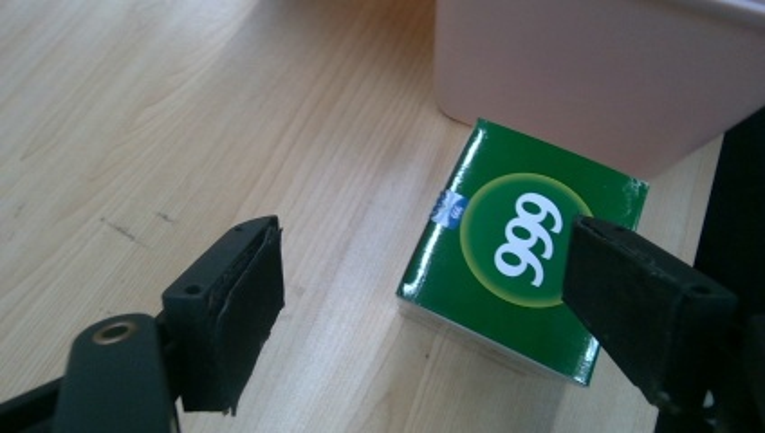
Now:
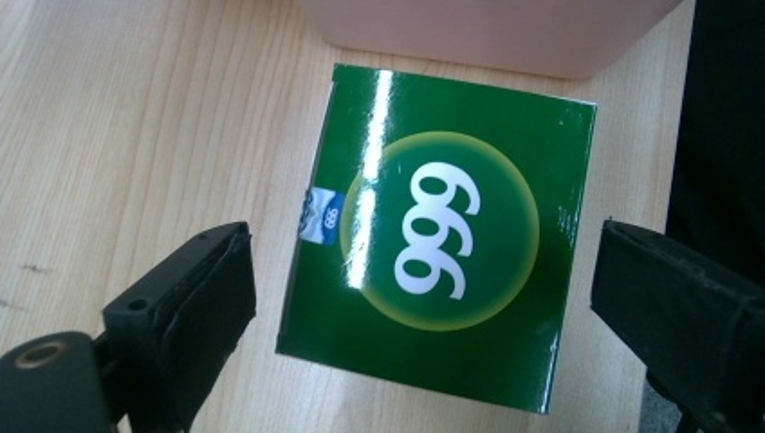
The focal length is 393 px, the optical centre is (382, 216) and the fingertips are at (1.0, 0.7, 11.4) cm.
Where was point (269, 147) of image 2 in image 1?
[378, 174]
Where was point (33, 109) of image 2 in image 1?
[206, 103]
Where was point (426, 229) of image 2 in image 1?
[522, 234]
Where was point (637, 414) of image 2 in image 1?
out of view
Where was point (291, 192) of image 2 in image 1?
[386, 210]
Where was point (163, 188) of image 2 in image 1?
[286, 183]
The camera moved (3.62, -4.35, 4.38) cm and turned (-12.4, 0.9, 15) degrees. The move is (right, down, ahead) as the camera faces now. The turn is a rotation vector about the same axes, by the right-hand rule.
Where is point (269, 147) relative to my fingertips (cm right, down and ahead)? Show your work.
Match in image 1: (378, 174)
Lens distortion: small
Without the rotation = (378, 174) rotated by (12.4, -0.9, -15) degrees = (349, 89)
Parallax in x = 349 - 269 = 80 px
Pixels from centre = 349 - 382 = -33 px
Depth = (focal length * move right - pixels from centre * move ahead) / parallax = (393 * 3.62 - (-33) * 4.38) / 80 = (1422.66 - (-144.54)) / 80 = 1567.2 / 80 = 19.6 cm
Right of the camera = (x - centre x) * depth / focal length = (269 - 382) * 19.6 / 393 = -5.6 cm
Down from the camera = (y - centre y) * depth / focal length = (147 - 216) * 19.6 / 393 = -3.4 cm
From the fingertips = (right, down, depth) - fingertips = (-5.6, -3.4, 19.6) - (1.0, 0.7, 11.4) = (-6.6, -4.1, 8.2) cm
If I closed now, would that point be between the fingertips? no
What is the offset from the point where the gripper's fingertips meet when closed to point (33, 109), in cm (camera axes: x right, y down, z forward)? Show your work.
Match in image 1: (206, 103)
Lens distortion: small
Without the rotation = (206, 103) rotated by (12.4, -0.9, -15) degrees = (147, 60)
Parallax in x = 147 - 33 = 114 px
Pixels from centre = 147 - 382 = -235 px
Depth = (focal length * move right - pixels from centre * move ahead) / parallax = (393 * 3.62 - (-235) * 4.38) / 114 = (1422.66 - (-1029.3)) / 114 = 2451.96 / 114 = 21.5 cm
Right of the camera ~ -19.3 cm
Down from the camera ~ -6.0 cm
From the fingertips = (right, down, depth) - fingertips = (-19.3, -6.0, 21.5) - (1.0, 0.7, 11.4) = (-20.3, -6.7, 10.1) cm
If I closed now, would that point be between the fingertips? no
